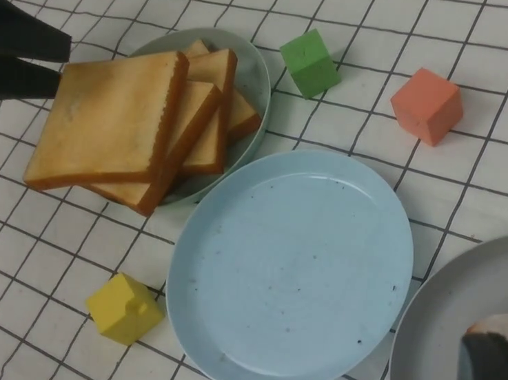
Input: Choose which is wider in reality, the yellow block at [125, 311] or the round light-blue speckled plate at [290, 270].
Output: The round light-blue speckled plate.
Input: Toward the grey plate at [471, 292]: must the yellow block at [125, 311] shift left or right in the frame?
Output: Right.
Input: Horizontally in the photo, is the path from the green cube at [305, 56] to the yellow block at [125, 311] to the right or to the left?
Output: Left.
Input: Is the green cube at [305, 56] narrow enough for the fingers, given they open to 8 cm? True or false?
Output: True.
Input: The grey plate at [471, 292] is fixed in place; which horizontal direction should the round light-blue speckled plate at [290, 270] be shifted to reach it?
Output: Right.
